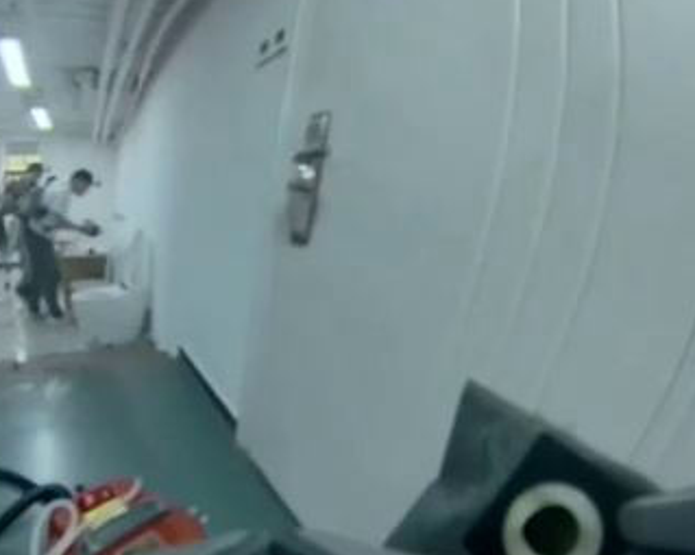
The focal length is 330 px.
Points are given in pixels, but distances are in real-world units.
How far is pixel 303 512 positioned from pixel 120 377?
1.24 m

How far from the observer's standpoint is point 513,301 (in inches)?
19.54

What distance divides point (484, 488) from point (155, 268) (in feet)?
8.68

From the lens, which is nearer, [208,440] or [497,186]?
[497,186]

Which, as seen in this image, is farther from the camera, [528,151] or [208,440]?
[208,440]

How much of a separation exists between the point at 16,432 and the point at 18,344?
1763mm

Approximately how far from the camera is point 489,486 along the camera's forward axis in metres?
0.20

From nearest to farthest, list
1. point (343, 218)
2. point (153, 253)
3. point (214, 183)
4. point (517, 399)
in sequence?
1. point (517, 399)
2. point (343, 218)
3. point (214, 183)
4. point (153, 253)

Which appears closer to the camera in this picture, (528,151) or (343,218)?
(528,151)

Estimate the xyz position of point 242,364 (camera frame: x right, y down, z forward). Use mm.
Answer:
(-372, 306, 1112)

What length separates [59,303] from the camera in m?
2.60

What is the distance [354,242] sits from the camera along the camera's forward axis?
74.1cm

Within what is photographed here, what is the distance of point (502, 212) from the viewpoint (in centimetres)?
52.0

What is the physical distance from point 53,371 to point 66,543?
1600 mm

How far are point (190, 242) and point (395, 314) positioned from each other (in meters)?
1.35

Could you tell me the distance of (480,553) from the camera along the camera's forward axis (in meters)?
0.17

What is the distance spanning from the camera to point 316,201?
839 mm

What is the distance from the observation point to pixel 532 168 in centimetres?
49.0

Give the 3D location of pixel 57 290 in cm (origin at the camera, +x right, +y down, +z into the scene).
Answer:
(-287.6, -4.3, 257.2)

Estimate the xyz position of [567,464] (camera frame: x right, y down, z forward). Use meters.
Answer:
(0.143, 0.104, 0.172)

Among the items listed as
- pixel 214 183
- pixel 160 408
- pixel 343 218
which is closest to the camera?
pixel 343 218

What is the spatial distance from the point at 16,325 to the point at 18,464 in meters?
2.58

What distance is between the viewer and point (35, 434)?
0.81 metres
